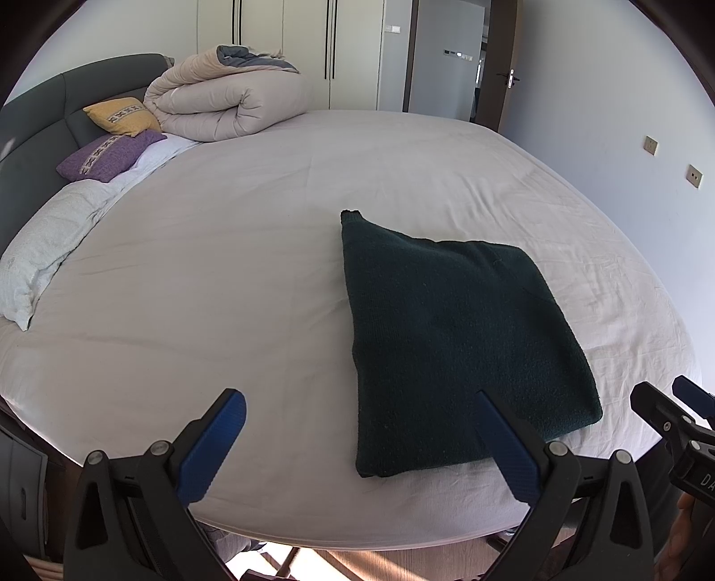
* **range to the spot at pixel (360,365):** 10 inches.
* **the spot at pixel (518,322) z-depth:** 11 inches.
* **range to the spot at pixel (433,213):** 18 inches.
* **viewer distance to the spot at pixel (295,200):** 19 inches.
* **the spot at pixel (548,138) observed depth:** 52 inches.
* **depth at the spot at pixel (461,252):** 14 inches.
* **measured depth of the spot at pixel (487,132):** 43 inches.
